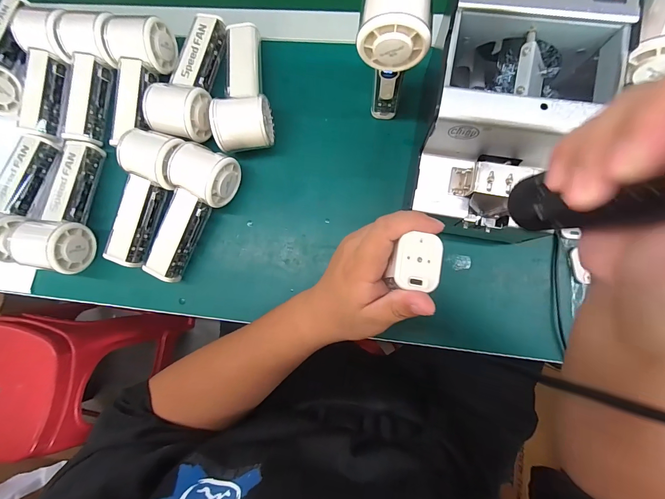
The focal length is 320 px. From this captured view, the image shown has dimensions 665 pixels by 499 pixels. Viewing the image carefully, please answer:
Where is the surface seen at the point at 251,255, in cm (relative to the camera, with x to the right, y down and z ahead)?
(-9.6, 0.7, 38.0)

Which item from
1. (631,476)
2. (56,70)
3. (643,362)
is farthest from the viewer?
(56,70)

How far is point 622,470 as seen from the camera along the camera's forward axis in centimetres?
21.3

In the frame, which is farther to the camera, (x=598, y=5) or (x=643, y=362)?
(x=598, y=5)

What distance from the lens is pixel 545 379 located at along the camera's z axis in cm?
25.0

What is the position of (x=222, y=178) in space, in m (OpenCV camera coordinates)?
(-0.118, -0.077, 0.348)

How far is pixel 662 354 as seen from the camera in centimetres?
15.3

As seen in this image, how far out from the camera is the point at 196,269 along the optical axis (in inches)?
15.01

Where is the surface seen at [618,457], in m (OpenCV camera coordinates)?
(0.190, 0.138, 0.214)

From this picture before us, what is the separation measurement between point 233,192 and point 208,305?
14.0 centimetres

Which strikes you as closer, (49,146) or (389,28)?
(389,28)

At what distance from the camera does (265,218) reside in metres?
0.382

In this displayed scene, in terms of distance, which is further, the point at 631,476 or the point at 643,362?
the point at 631,476

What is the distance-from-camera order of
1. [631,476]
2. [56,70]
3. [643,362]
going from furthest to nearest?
[56,70]
[631,476]
[643,362]

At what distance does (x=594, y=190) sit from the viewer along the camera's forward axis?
0.121 meters

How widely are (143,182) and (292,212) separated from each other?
16.8cm

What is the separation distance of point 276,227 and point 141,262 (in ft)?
0.521

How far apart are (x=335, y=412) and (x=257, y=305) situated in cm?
14.6

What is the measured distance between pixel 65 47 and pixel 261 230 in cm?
30.5

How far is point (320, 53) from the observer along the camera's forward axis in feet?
1.408

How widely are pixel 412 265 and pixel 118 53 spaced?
0.415 metres

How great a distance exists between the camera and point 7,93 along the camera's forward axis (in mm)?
387

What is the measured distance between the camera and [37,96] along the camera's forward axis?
387 millimetres
